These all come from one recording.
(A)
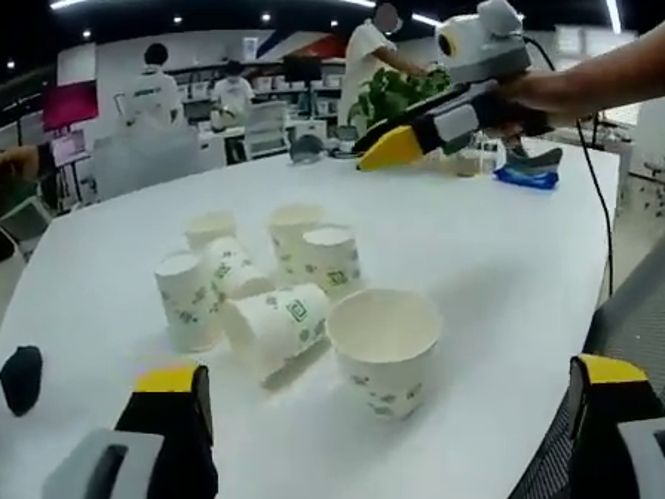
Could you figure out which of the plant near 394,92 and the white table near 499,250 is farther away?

The plant.

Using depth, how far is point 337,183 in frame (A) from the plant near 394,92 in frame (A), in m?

0.28 m.

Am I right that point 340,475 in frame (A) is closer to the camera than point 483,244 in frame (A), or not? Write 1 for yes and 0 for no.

1

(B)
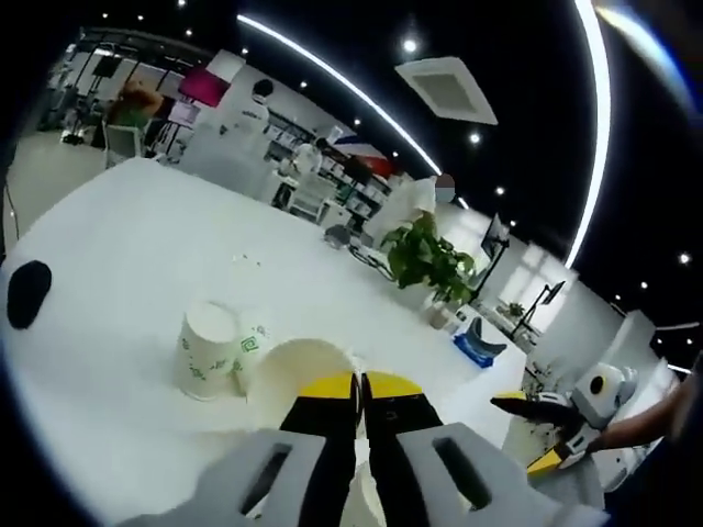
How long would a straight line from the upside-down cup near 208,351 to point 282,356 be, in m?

0.08 m.

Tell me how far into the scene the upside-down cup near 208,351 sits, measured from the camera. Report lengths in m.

0.15 m.

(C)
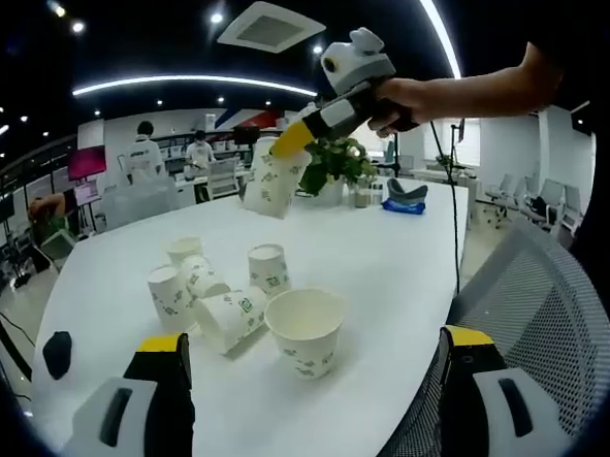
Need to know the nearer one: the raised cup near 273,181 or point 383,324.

The raised cup near 273,181.

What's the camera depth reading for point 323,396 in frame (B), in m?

0.08 m.

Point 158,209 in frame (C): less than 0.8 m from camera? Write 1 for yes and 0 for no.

0

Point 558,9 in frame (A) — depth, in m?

3.00 m.

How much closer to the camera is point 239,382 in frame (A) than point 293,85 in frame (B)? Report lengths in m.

3.71 m.

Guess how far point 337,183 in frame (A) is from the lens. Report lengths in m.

0.80 m.

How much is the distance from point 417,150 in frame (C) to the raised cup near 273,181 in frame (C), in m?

5.71 m.

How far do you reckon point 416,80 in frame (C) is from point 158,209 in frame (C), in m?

1.19 m.

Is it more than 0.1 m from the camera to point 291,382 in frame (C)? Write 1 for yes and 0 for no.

1

